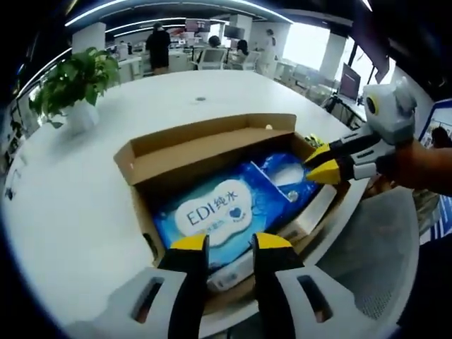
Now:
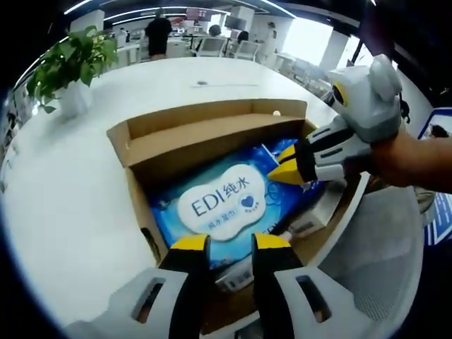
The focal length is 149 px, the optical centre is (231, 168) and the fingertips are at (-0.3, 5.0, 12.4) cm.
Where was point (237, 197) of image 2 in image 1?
[226, 208]
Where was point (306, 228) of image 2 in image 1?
[293, 236]
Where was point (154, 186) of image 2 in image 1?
[154, 200]
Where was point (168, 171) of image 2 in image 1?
[167, 187]
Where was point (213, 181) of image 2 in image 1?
[205, 195]
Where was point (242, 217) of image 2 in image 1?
[230, 226]
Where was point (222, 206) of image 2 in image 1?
[213, 216]
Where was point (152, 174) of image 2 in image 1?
[153, 190]
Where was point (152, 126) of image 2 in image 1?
[155, 144]
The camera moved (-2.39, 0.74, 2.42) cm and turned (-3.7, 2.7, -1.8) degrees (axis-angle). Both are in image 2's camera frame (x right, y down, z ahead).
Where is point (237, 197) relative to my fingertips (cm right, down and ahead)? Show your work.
In image 1: (226, 208)
Lens distortion: small
Corrected for the turn = (226, 208) rotated by (3.7, -2.7, 1.8) degrees = (218, 198)
Parallax in x = 218 - 237 = -19 px
Pixels from centre = 218 - 231 = -13 px
Depth = (focal length * move right - pixels from centre * move ahead) / parallax = (149 * (-2.39) - (-13) * 2.42) / (-19) = (-356.11 - (-31.46)) / (-19) = -324.65 / (-19) = 17.1 cm
Right of the camera = (x - centre x) * depth / focal length = (237 - 231) * 17.1 / 149 = 0.7 cm
Down from the camera = (y - centre y) * depth / focal length = (197 - 168) * 17.1 / 149 = 3.3 cm
Offset = (right, down, depth) - fingertips = (0.7, 3.3, 17.1) - (-0.3, 5.0, 12.4) = (1.0, -1.7, 4.7) cm
Between the fingers? no
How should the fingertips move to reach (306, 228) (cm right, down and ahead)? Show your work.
In image 1: (293, 236)
Lens distortion: too large to triangulate
Depth by eye: about 16.5 cm
Right of the camera: about 9.8 cm
Down from the camera: about 7.8 cm
Offset = (right, down, depth) - fingertips = (9.8, 7.8, 16.5) - (-0.3, 5.0, 12.4) = (10.1, 2.8, 4.1) cm
Between the fingers? no
